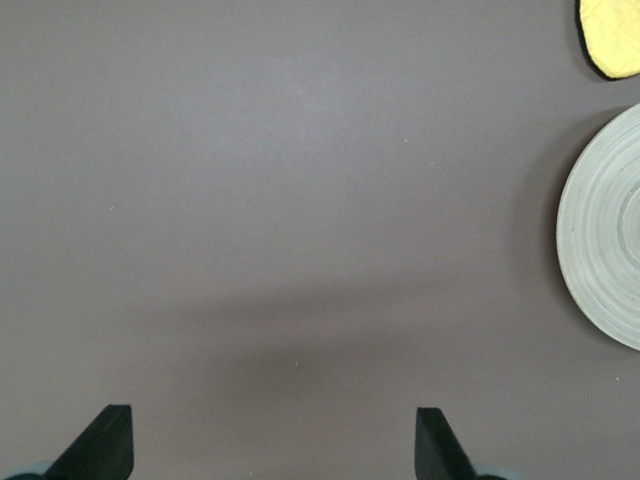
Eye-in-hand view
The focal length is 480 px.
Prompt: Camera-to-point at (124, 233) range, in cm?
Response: 54.4 centimetres

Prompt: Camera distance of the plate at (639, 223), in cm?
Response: 54.6 centimetres

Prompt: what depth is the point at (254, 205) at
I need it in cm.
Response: 54.6 centimetres

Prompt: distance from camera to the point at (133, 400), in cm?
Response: 56.7 centimetres

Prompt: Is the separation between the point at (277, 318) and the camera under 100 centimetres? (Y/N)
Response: Y

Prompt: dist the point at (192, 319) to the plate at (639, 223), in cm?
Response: 52.2 centimetres

